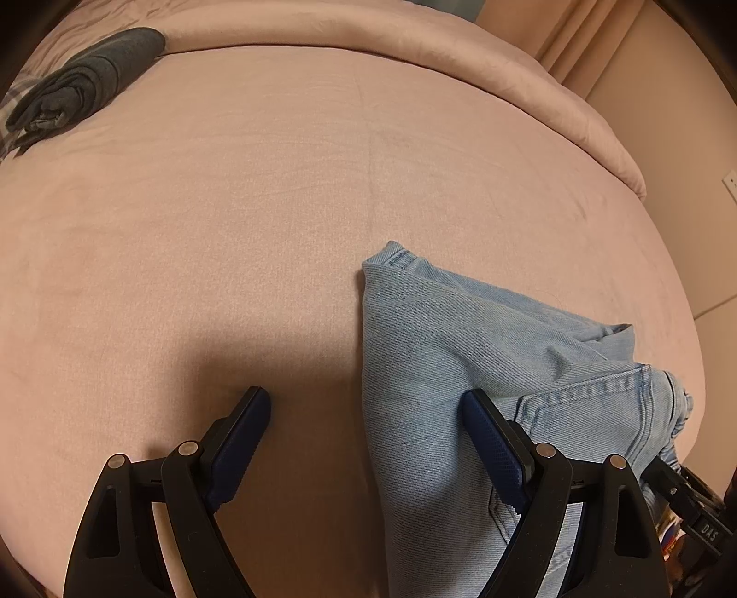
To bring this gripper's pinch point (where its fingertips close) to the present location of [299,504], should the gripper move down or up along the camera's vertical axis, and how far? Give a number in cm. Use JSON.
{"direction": "down", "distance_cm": 4.0}

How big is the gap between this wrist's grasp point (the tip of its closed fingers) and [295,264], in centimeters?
6.9

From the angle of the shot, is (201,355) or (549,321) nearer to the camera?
(201,355)

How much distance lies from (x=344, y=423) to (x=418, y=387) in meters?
0.03

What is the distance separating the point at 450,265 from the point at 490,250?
41 millimetres

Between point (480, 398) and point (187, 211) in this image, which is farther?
point (187, 211)

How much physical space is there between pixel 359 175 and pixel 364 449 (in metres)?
0.16

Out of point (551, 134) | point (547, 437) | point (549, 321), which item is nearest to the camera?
point (547, 437)

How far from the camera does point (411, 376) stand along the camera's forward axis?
105 mm

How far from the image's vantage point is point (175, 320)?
0.11 meters

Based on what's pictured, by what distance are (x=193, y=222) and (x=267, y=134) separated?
3.83 inches

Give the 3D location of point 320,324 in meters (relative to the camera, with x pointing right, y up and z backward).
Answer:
(-0.021, -0.004, -0.126)

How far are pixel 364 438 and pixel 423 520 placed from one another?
4.3 cm

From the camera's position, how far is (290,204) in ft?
0.49

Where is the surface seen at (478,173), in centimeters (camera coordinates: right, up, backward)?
(9.8, 12.6, -21.8)

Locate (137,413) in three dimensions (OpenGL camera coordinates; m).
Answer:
(-0.098, -0.042, -0.087)

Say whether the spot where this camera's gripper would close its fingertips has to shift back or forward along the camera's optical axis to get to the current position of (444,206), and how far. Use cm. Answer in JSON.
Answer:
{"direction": "forward", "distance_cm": 5.2}

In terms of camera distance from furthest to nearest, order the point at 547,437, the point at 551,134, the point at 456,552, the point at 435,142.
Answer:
1. the point at 551,134
2. the point at 435,142
3. the point at 547,437
4. the point at 456,552

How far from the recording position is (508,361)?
119 mm

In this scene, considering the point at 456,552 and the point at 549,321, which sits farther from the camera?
the point at 549,321

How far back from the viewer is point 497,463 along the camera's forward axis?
0.244ft

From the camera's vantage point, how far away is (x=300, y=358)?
4.63 inches

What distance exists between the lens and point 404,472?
0.304 feet

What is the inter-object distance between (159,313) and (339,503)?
0.12 meters

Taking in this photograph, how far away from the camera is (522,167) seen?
10.06 inches

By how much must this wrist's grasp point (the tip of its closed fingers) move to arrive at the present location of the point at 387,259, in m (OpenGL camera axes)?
(0.010, 0.062, -0.007)

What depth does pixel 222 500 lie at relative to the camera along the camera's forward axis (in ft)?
0.20
